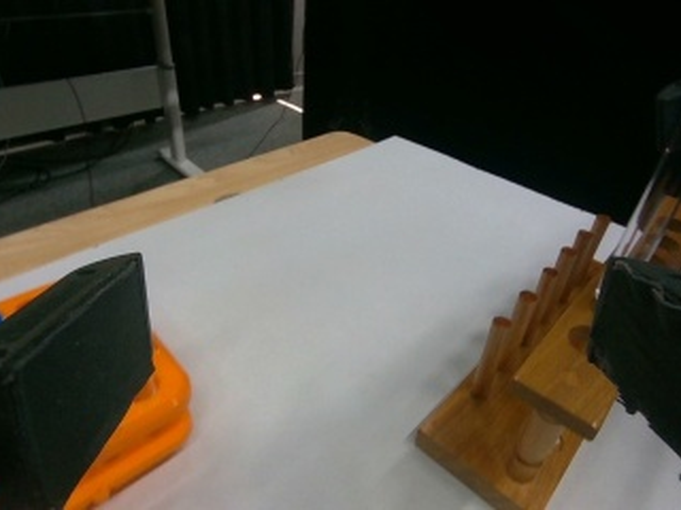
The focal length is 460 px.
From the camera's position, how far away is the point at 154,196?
0.492m

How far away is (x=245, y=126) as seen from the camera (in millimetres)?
2262

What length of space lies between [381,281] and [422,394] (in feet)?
0.357

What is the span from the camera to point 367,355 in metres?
0.308

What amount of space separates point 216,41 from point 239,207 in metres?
2.063

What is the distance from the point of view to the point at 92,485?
202mm

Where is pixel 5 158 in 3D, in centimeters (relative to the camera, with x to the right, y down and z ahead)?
(-132.9, -38.4, 176.8)

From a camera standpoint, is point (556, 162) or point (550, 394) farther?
point (556, 162)

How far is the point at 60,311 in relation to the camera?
0.064 metres

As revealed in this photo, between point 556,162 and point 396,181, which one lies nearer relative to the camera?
point 396,181

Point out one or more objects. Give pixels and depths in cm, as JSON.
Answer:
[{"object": "wooden rack", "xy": [537, 362], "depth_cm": 19.9}]

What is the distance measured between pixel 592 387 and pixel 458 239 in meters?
0.251

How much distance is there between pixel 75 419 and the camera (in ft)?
0.208

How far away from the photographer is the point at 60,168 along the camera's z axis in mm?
1756

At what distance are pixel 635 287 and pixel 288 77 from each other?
2.774m

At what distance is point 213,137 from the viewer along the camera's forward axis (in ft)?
6.957

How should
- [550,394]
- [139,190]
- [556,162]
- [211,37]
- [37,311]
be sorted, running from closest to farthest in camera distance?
[37,311]
[550,394]
[556,162]
[139,190]
[211,37]

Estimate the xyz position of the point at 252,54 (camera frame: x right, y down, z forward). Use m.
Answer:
(-0.460, -1.046, 2.377)
